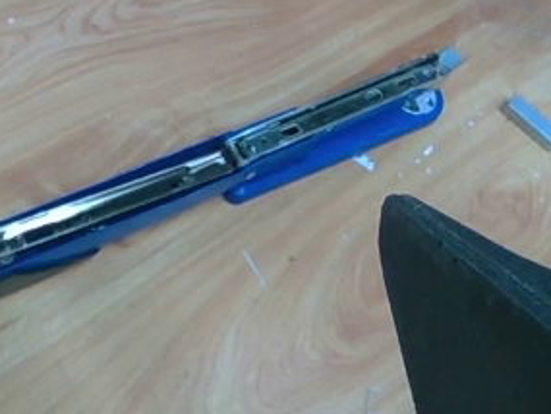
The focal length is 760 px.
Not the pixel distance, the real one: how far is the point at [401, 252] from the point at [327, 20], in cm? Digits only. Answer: 34.4
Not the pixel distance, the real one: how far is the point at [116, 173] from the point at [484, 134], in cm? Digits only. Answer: 22.0
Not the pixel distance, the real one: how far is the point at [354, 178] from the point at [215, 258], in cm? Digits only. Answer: 9.4
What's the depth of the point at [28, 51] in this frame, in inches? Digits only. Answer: 15.1
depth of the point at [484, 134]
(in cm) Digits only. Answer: 46.0
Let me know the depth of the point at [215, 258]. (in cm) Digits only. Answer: 37.0
